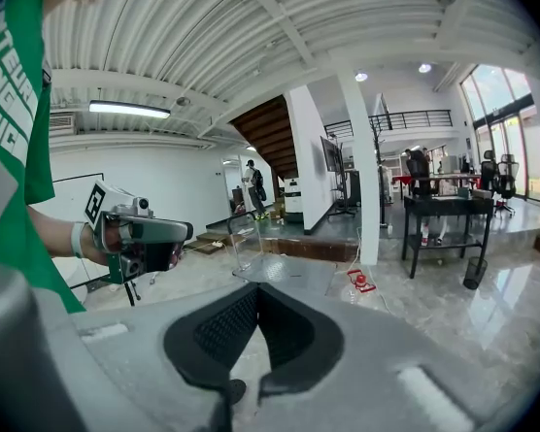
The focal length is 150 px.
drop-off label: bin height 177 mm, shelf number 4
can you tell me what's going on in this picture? it's a wide-angle view from a gripper in a bright, white-walled workspace, with someone in a green shirt holding a handheld device on the left, a brown staircase in the back, and desks and chairs on the right.
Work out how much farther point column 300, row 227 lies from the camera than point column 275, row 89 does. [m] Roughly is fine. 0.9
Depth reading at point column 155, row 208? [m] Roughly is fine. 2.7
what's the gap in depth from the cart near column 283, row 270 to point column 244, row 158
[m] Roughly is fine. 3.3
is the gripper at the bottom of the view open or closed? it's open, with a gap between its two black jaws.
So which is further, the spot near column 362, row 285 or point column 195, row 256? point column 195, row 256
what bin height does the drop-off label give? the bin height is 177 mm.
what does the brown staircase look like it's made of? it looks like it's made of wood.
